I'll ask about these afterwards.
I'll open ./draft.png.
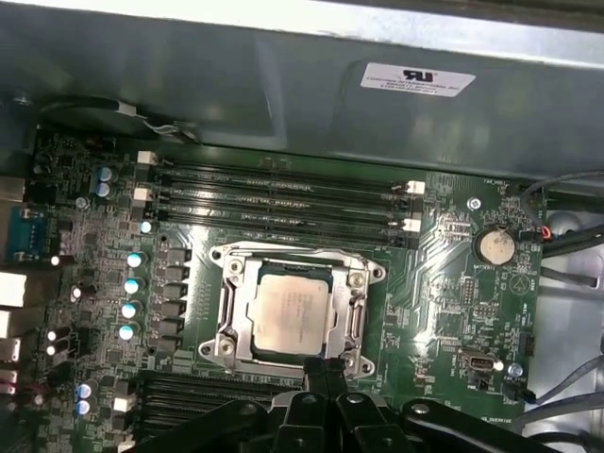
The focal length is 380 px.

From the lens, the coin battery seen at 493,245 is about 212mm away.
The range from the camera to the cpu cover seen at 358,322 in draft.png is 211mm.
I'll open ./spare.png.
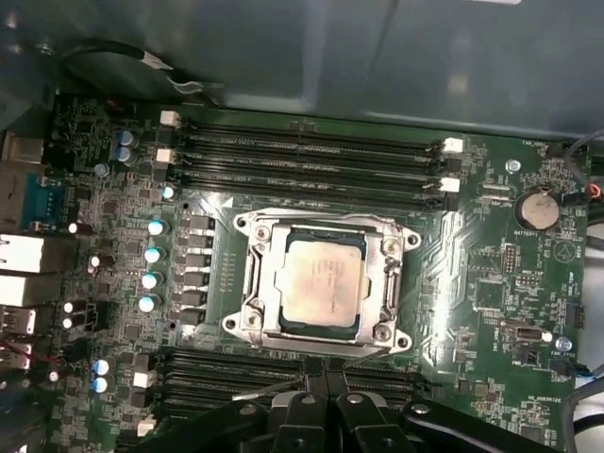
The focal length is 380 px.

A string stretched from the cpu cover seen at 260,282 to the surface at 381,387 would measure 85mm.
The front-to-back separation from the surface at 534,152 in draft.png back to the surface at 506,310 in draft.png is 52mm.
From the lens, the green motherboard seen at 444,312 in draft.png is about 218mm away.
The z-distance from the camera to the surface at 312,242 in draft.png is 216mm.
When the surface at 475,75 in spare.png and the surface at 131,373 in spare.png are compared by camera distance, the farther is the surface at 131,373 in spare.png.
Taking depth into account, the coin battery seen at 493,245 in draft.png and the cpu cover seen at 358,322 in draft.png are 88mm apart.
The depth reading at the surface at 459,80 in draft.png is 106mm.
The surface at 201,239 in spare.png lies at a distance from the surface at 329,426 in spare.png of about 120mm.
